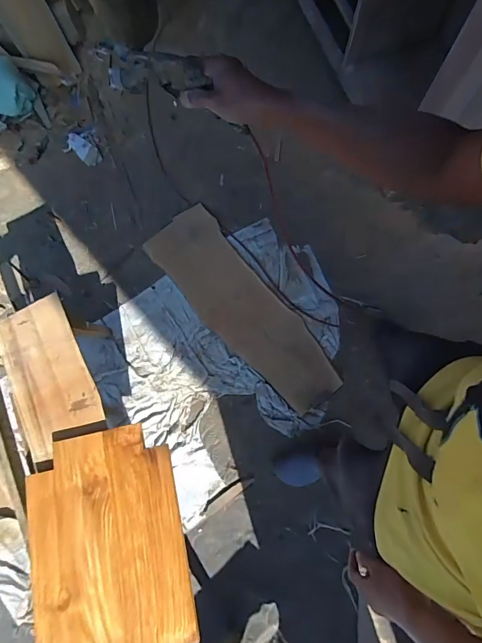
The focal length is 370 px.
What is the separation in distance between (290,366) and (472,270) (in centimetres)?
76.2

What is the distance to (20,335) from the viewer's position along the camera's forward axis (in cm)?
103.9

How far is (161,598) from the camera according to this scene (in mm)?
869

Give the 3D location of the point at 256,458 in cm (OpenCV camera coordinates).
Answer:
(5.5, 48.4, 134.5)

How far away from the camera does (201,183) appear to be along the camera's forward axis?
1.62 m

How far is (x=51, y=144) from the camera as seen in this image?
1.73 meters

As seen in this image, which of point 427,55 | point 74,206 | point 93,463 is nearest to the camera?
point 93,463

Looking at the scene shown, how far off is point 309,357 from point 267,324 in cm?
20.3

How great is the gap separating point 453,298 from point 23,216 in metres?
1.82

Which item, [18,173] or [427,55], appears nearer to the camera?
[427,55]

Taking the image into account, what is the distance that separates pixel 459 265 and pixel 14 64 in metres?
2.10

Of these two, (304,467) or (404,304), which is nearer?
(304,467)

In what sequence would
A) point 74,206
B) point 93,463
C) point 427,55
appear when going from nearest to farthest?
point 93,463
point 427,55
point 74,206

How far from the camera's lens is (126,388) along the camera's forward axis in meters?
1.42

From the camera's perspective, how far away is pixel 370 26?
1197 mm

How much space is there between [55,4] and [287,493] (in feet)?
7.75

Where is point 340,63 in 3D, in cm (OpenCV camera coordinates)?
(39.3, -101.6, 142.0)

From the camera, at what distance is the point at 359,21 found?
1174 mm

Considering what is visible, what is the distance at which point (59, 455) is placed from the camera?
0.94 metres

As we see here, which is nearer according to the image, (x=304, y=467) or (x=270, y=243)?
(x=304, y=467)

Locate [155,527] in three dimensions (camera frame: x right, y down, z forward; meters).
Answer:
(-0.200, 0.486, 0.902)

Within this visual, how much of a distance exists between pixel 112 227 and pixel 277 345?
865mm

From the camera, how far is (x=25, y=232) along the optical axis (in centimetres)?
160.1
